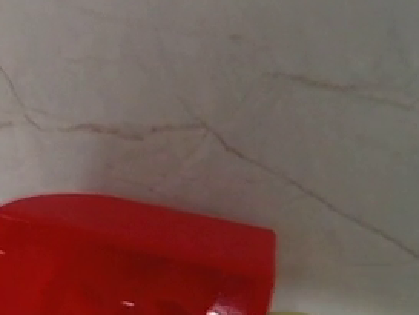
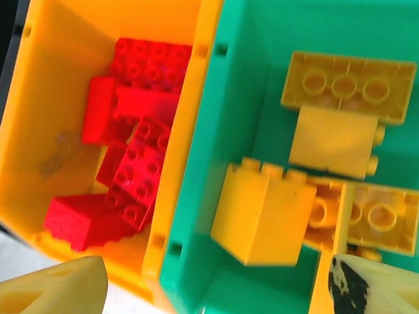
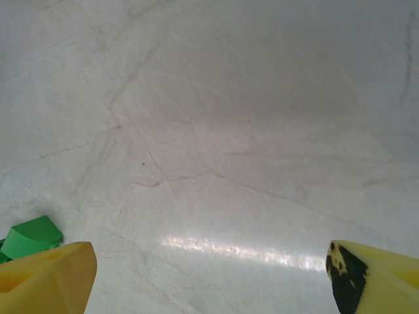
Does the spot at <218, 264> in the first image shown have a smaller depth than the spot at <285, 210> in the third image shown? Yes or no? Yes
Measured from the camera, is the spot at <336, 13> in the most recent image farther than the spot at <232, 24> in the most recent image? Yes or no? No
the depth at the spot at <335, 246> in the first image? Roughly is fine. Approximately 5 inches
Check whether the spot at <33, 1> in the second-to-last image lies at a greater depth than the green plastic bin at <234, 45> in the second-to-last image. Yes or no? Yes
